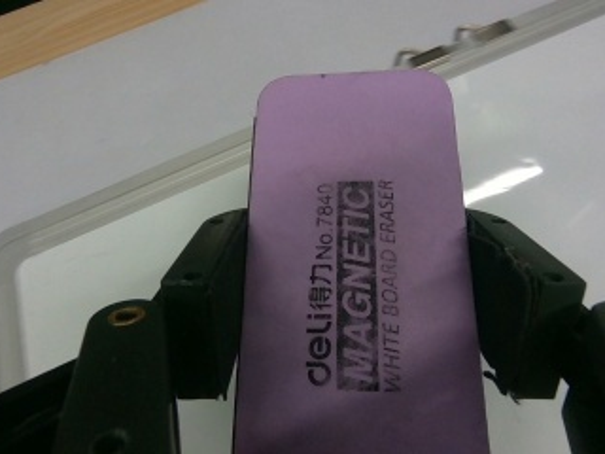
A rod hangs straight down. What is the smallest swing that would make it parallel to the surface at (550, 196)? around 89 deg
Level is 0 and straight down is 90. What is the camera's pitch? around 64 deg
